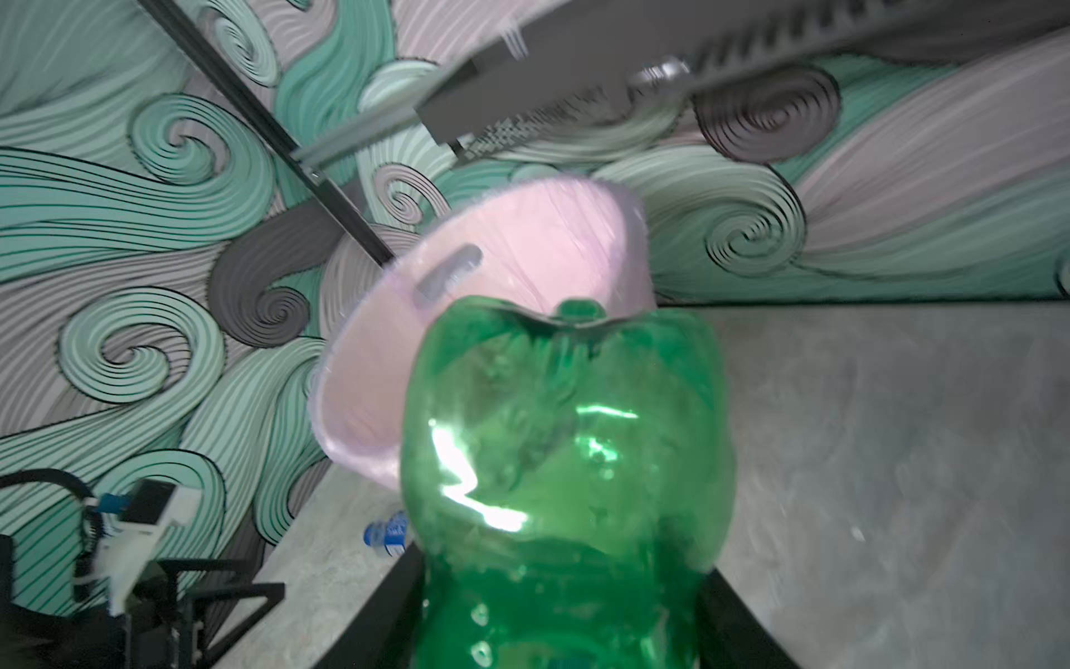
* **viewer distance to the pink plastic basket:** 39.3cm.
